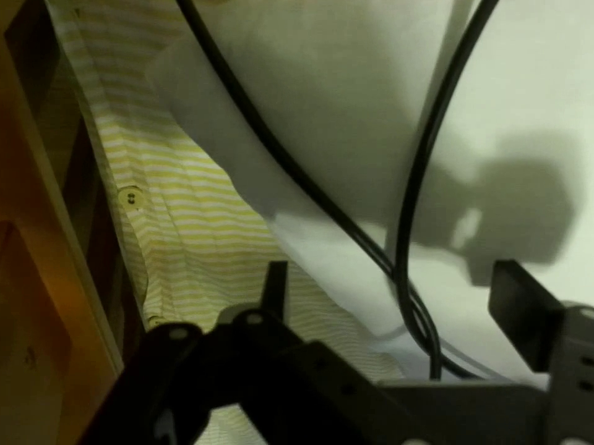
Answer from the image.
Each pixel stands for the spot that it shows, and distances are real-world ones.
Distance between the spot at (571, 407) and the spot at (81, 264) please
Around 17.4cm.
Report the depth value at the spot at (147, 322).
Around 37.2cm.
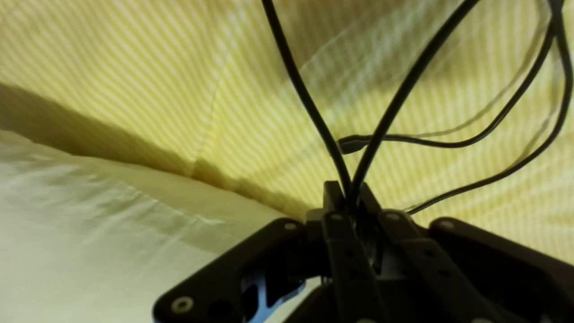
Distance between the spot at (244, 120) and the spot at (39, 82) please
Around 16.2cm.
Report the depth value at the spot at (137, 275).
Around 23.8cm.
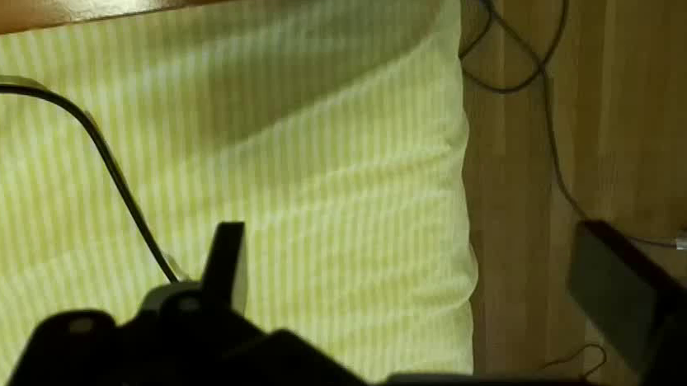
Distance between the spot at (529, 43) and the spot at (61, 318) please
Around 123.4cm.
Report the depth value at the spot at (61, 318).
Around 10.5cm.
